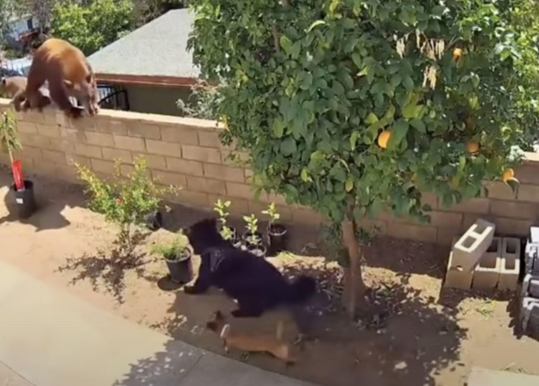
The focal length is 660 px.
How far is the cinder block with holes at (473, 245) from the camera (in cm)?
434.4
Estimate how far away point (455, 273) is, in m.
4.38
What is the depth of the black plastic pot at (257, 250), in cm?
489.8
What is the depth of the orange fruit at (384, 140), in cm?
302.3
